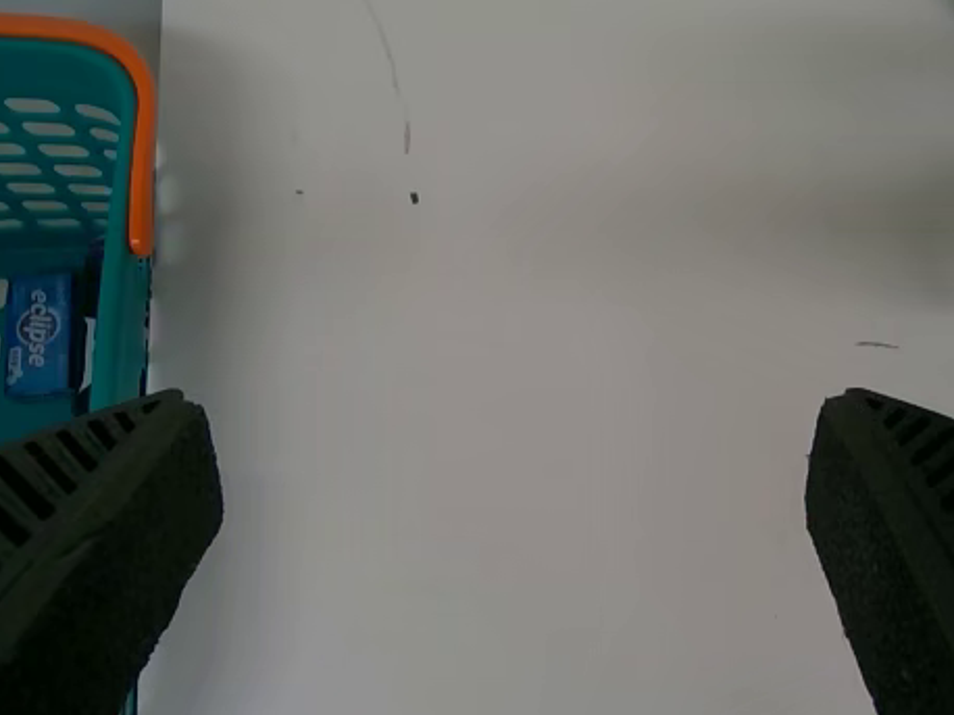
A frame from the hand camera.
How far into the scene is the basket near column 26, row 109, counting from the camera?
415 mm
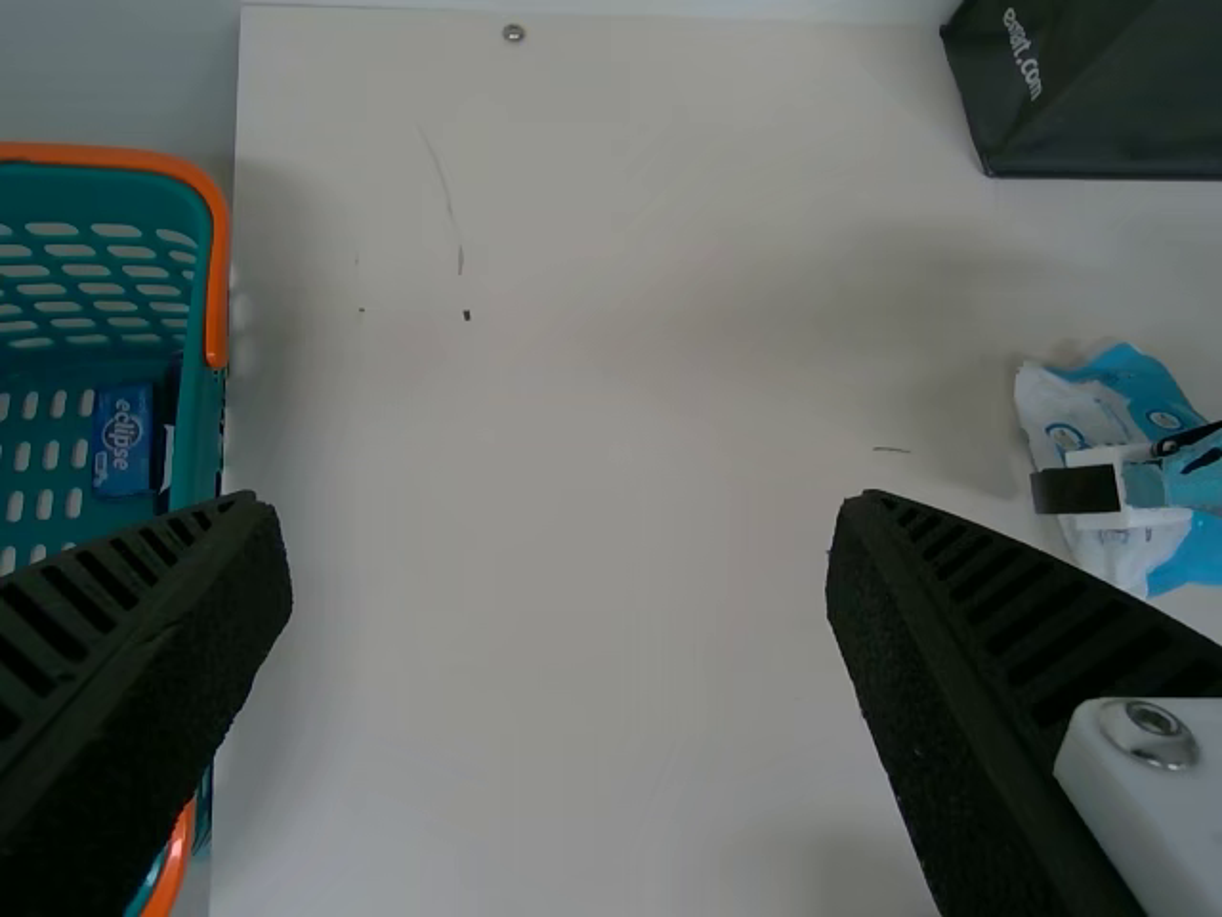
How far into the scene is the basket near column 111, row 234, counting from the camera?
415 mm
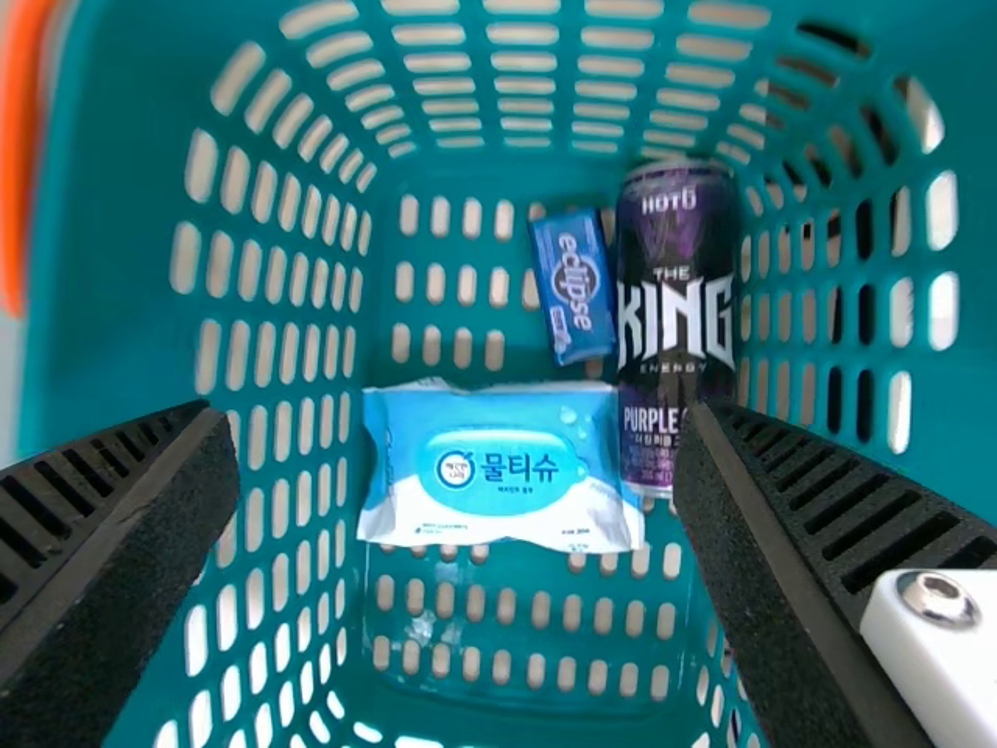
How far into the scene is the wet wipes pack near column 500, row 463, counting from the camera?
300 mm
